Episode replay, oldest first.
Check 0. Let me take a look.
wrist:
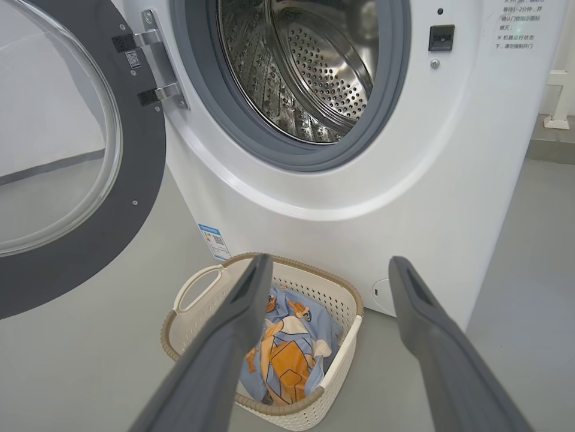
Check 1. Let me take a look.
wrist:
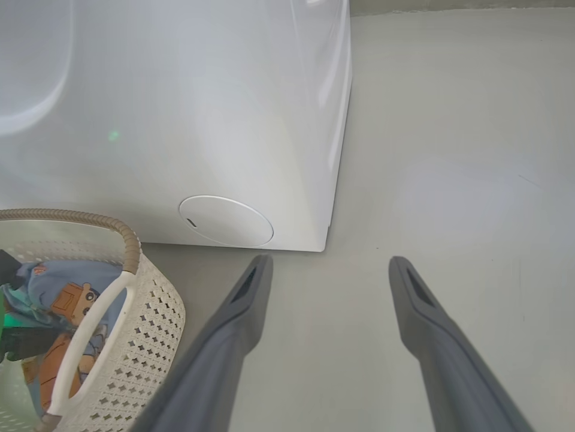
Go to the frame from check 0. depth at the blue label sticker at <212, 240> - 692 millimetres.
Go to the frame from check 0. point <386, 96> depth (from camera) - 302 millimetres.
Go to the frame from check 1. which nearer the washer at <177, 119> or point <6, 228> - The washer at <177, 119>.
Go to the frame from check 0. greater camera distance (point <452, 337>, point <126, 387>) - Point <126, 387>.
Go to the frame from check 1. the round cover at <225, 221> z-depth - 328 millimetres.
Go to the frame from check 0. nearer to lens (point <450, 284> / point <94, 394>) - Point <450, 284>.
